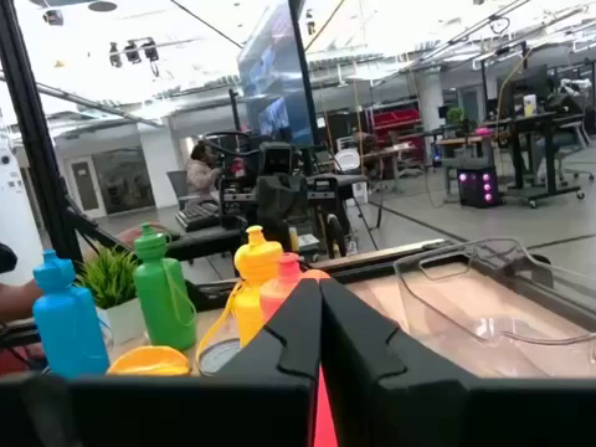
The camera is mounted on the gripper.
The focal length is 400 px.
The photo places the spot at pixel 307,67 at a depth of 102 centimetres.
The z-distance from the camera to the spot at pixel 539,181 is 500 centimetres.
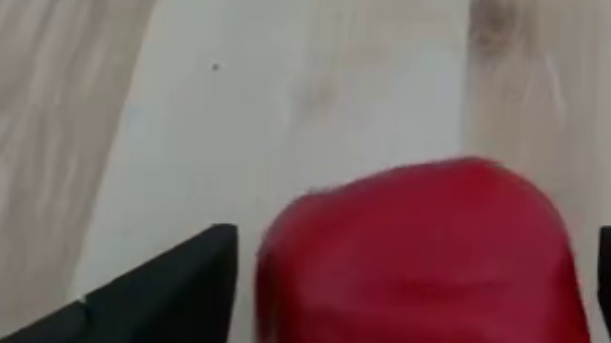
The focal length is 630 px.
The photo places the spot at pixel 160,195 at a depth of 16 centimetres.
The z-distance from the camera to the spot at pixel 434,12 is 17 centimetres.
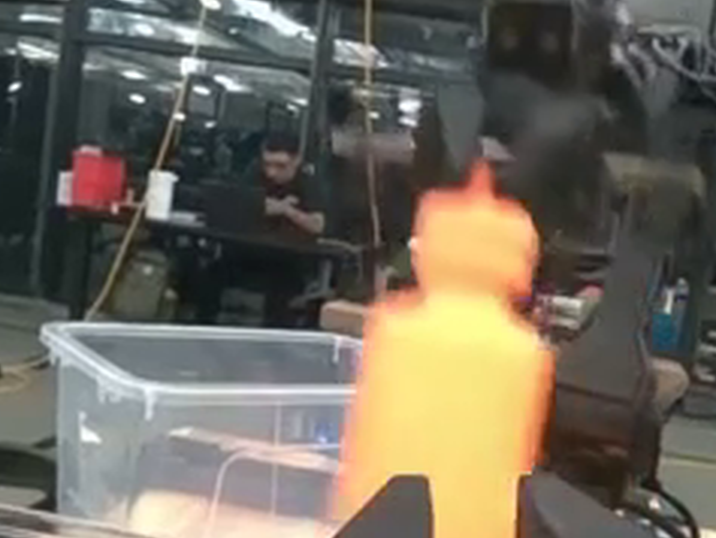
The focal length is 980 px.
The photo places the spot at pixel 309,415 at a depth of 61 centimetres.
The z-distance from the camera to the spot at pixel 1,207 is 514 centimetres.
